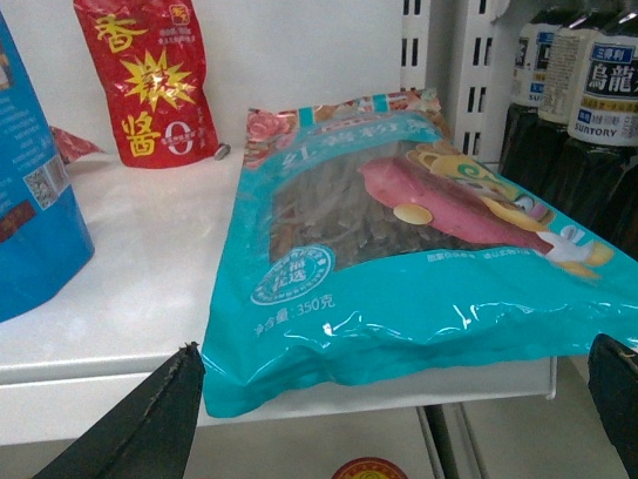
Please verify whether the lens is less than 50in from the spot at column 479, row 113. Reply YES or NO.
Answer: YES.
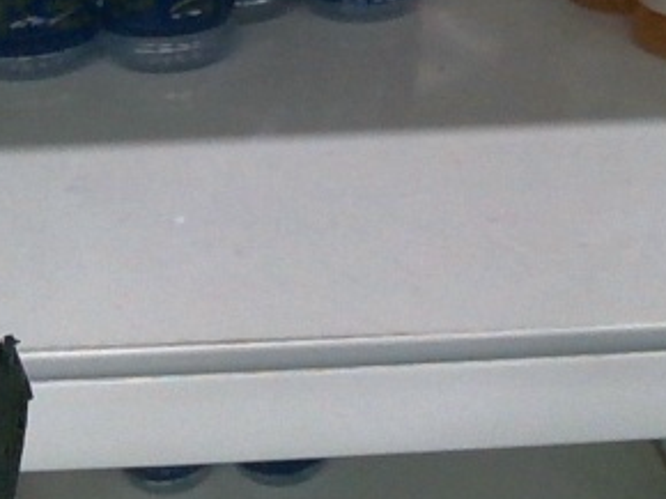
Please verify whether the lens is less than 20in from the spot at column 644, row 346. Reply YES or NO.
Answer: YES.
